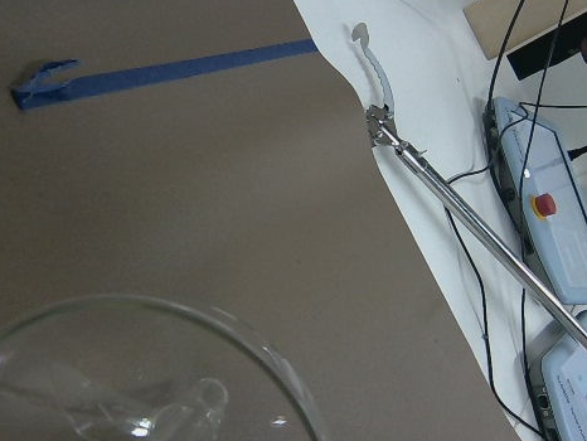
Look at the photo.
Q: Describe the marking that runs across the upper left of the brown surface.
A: a strip of blue tape
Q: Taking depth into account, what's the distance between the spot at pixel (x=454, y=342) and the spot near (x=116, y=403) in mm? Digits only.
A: 242
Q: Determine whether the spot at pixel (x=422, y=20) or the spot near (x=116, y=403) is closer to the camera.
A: spot near (x=116, y=403)
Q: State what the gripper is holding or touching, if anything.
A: No gripper fingers can be made out for certain, so I can't tell whether anything is being held.
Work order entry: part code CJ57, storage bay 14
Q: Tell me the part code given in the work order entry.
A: The part code is CJ57.
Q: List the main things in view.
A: brown surface, blue tape, clear round glass or plastic object, metal rod with clamp, black cables, teach pendant with red button
